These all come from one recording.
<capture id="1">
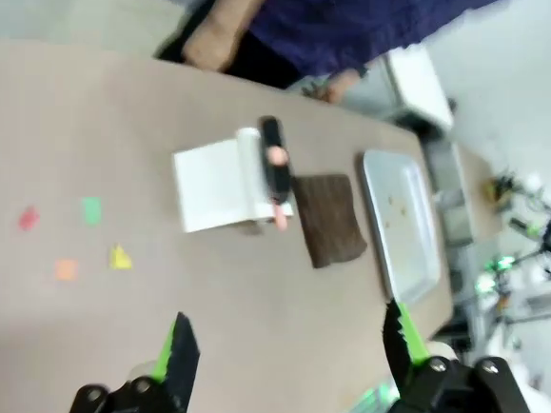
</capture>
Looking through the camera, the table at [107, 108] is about 375 mm away.
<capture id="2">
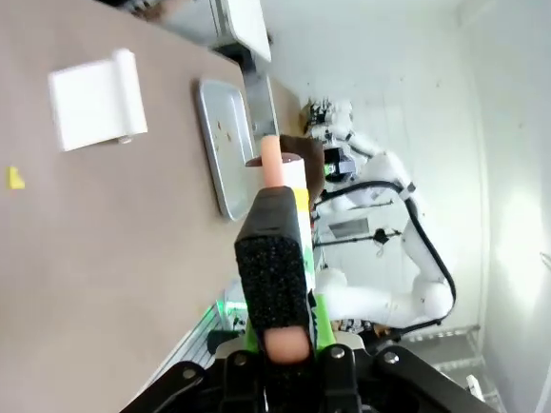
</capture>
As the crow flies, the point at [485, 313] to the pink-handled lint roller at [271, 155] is 4482 mm.
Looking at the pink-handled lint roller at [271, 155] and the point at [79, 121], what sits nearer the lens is the pink-handled lint roller at [271, 155].
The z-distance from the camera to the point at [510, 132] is 2482 mm.
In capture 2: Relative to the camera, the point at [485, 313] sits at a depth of 3561 mm.
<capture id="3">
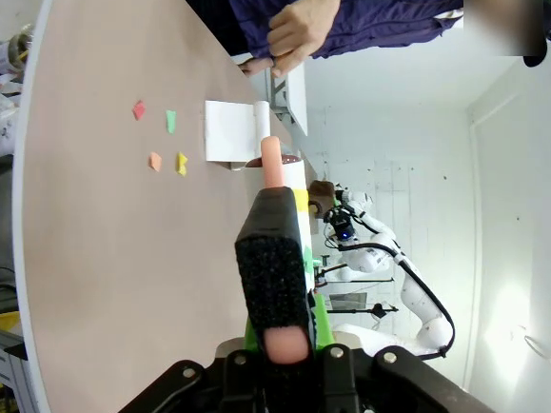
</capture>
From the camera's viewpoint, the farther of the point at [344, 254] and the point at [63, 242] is the point at [344, 254].
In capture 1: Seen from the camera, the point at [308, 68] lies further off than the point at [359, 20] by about 138 mm.
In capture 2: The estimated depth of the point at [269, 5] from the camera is 2995 mm.
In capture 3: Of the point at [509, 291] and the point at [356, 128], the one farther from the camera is the point at [356, 128].
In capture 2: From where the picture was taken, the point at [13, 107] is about 296 mm away.
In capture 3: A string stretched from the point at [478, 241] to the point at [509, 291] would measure 936 mm.
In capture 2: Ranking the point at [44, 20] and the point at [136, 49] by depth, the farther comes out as the point at [136, 49].
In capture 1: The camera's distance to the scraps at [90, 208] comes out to 339 mm.
